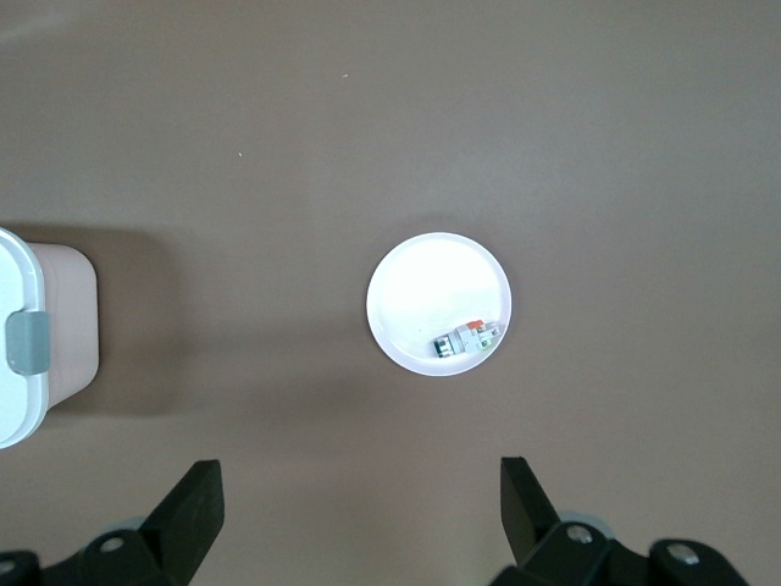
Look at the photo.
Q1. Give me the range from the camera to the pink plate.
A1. The pink plate is at a depth of 0.616 m.

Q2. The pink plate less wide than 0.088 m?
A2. no

